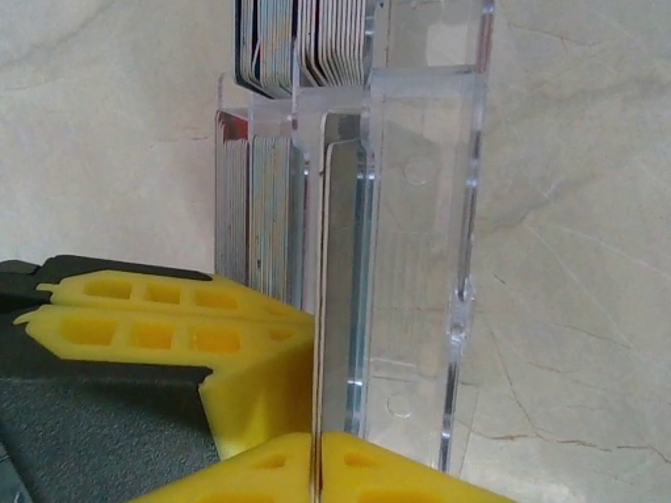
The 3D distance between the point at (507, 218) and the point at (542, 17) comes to 0.067 m.
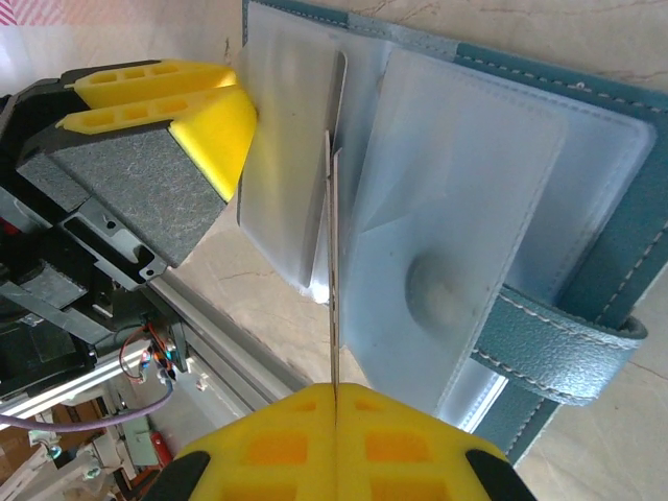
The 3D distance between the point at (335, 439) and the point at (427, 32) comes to 0.100 m.
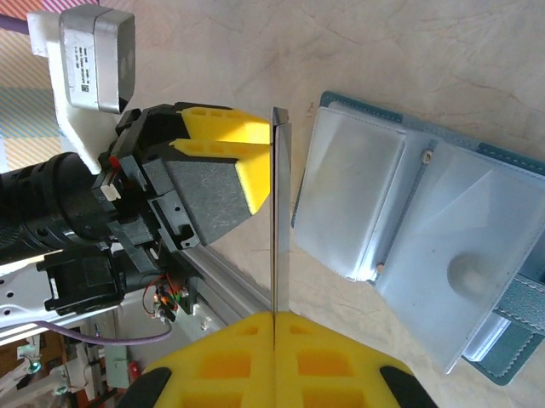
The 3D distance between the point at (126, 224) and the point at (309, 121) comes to 0.138 m.
